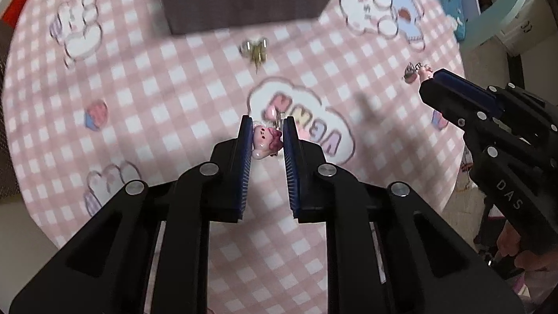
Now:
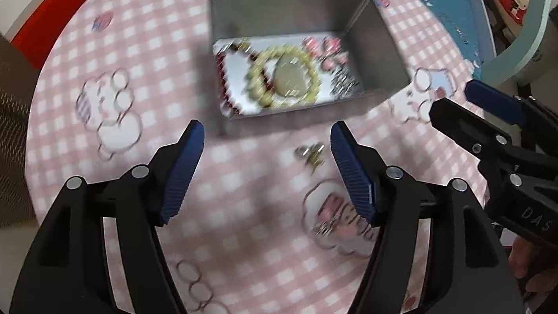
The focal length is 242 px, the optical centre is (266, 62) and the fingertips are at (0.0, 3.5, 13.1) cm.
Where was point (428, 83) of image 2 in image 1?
[389, 2]
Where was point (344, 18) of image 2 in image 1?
out of view
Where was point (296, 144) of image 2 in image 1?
[240, 41]
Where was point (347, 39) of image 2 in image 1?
out of view
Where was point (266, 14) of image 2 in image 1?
out of view
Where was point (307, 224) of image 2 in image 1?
[252, 121]
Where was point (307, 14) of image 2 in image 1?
out of view
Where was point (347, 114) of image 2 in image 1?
[295, 15]
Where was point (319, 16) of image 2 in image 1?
out of view
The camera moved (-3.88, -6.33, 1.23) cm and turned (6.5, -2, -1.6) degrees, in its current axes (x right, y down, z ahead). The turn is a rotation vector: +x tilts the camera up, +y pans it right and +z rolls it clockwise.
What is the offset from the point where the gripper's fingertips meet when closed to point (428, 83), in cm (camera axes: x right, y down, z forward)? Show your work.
Match in image 1: (389, 2)
Lens distortion: too large to triangulate
Depth by eye ≈ 24.6 cm
Right of the camera ≈ 19.6 cm
Down from the camera ≈ 2.6 cm
From the fingertips = (right, down, depth) − fingertips = (19.6, 2.6, 24.6) − (0.0, 3.5, 13.1) = (19.6, -0.9, 11.5) cm
Is that point where the fingertips would close? no
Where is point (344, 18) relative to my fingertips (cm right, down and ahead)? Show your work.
Match in image 1: out of view, so can't triangulate
Depth by eye ≈ 23.0 cm
Right of the camera ≈ 7.7 cm
Down from the camera ≈ -4.4 cm
From the fingertips = (right, down, depth) − fingertips = (7.7, -4.4, 23.0) − (0.0, 3.5, 13.1) = (7.7, -7.9, 9.9) cm
Is that point where the fingertips would close? no
